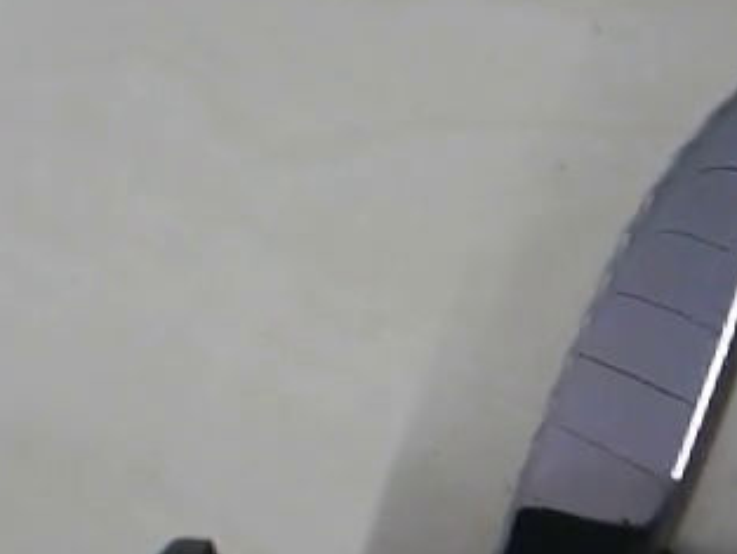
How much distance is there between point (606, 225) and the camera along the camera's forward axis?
120 millimetres

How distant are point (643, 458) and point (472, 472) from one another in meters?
0.021

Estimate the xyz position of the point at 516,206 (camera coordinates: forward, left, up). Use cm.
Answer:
(12.6, -1.6, 0.8)

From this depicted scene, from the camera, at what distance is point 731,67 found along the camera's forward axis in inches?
4.52

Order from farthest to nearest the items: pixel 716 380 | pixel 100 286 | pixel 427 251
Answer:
pixel 100 286
pixel 427 251
pixel 716 380

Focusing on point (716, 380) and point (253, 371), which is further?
point (253, 371)

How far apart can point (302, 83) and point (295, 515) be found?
52 millimetres

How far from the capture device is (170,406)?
0.150m

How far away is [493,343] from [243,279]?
3.6cm

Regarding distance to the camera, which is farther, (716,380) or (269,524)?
(269,524)

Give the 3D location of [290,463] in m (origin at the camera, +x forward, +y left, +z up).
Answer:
(0.140, 0.009, -0.023)

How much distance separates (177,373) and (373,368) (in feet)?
0.098

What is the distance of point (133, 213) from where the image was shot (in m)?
0.156

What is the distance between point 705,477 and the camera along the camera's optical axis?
0.369ft

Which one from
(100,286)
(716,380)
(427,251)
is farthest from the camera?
(100,286)

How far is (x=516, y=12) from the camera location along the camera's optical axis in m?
0.128

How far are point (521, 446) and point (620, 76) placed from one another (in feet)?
0.131

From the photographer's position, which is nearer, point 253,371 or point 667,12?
point 667,12

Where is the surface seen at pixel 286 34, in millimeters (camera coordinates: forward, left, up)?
(145, 10, 30)

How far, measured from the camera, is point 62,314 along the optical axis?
162 mm

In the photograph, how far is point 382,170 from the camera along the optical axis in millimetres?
136

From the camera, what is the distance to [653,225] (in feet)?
0.377
